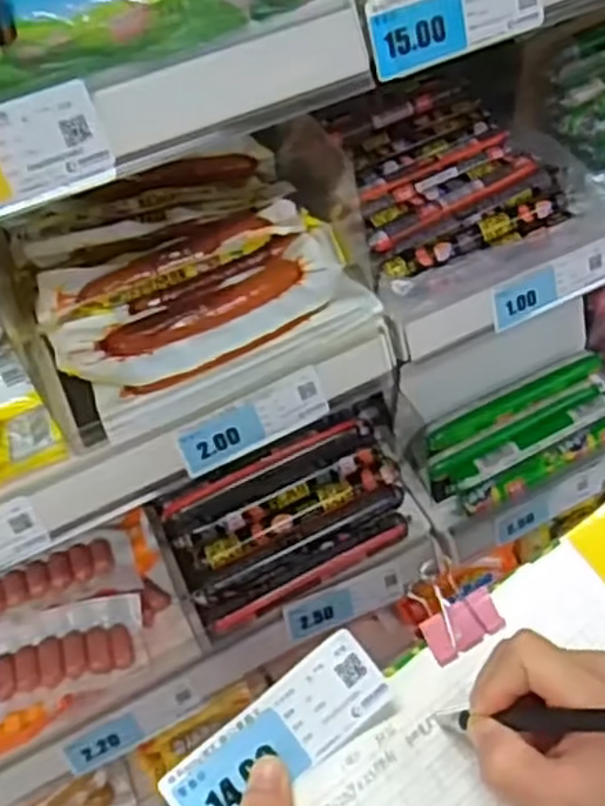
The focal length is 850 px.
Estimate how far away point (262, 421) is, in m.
0.551
